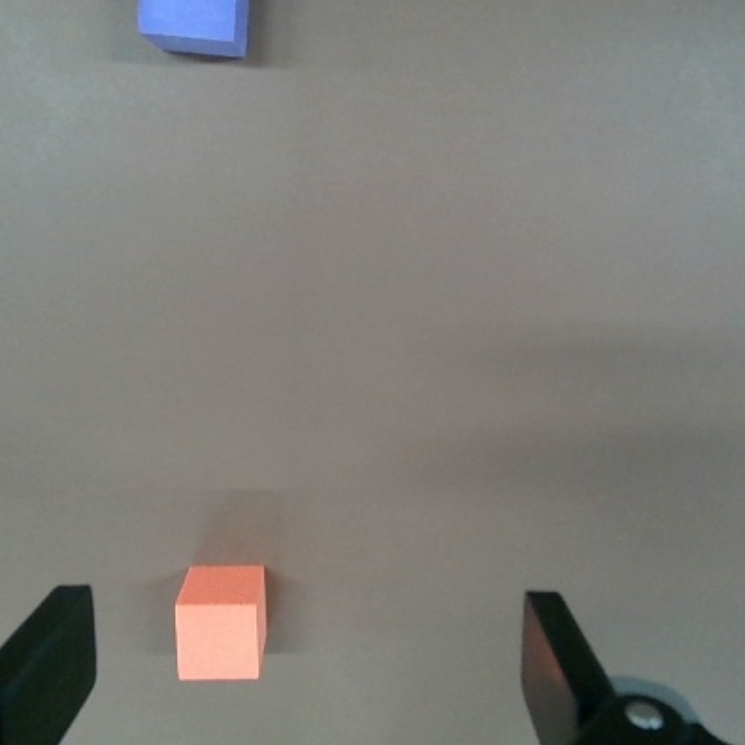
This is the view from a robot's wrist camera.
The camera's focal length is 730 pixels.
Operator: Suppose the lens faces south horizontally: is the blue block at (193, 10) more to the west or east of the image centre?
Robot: east
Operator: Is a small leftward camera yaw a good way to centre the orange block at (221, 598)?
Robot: yes
